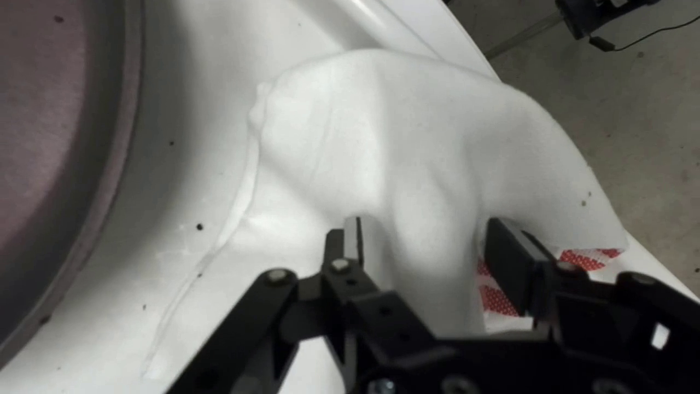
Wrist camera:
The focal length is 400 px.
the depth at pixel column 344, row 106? 16.2 cm
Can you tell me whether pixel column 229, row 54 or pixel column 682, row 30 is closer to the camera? pixel column 229, row 54
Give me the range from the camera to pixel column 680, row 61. 114.8 cm
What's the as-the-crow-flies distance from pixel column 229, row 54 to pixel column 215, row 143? 4.0 cm
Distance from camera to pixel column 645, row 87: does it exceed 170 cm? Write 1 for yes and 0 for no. 0
